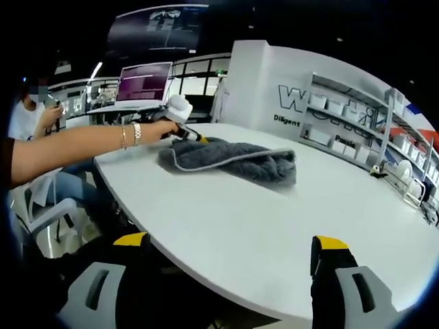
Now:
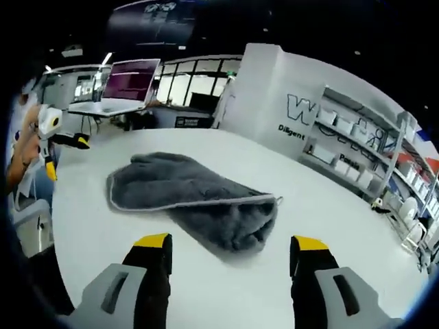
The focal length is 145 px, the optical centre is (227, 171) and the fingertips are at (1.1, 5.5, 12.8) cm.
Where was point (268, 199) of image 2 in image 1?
[289, 151]
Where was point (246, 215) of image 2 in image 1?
[278, 161]
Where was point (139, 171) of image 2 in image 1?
[186, 144]
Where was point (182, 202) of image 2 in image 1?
[235, 157]
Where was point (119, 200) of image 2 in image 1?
[181, 165]
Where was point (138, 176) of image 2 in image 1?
[185, 149]
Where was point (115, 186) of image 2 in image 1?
[175, 155]
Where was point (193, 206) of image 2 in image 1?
[243, 159]
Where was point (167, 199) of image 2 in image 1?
[221, 157]
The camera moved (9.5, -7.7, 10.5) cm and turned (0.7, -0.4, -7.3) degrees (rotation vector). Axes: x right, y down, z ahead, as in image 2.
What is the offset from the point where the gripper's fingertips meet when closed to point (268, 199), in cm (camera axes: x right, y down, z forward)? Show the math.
Same point in image 1: (289, 151)
Lens distortion: too large to triangulate
Estimated depth ≈ 24.7 cm
Right of the camera ≈ 7.3 cm
Down from the camera ≈ 4.9 cm
From the fingertips = (right, down, depth) − fingertips = (7.3, 4.9, 24.7) − (1.1, 5.5, 12.8) = (6.2, -0.6, 11.9) cm
If I closed now, would that point be between the fingertips? no
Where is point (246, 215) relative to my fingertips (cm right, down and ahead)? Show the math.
Same point in image 1: (278, 161)
Lens distortion: small
With the camera's turn undone = (278, 161) rotated by (-0.7, 0.4, 7.3) degrees = (280, 169)
Parallax in y = 169 − 215 = -46 px
Pixels from centre = 169 − 171 = -2 px
Depth = (focal length × move down − pixels from centre × move ahead) / parallax = (145 × (-7.7) − (-2) × 10.5) / (-46) = (-1116.5 − (-21)) / (-46) = -1095.5 / (-46) = 23.8 cm
Right of the camera ≈ 3.3 cm
Down from the camera ≈ 7.6 cm
From the fingertips = (right, down, depth) − fingertips = (3.3, 7.6, 23.8) − (1.1, 5.5, 12.8) = (2.2, 2.1, 11.0) cm
If I closed now, would that point be between the fingertips? no
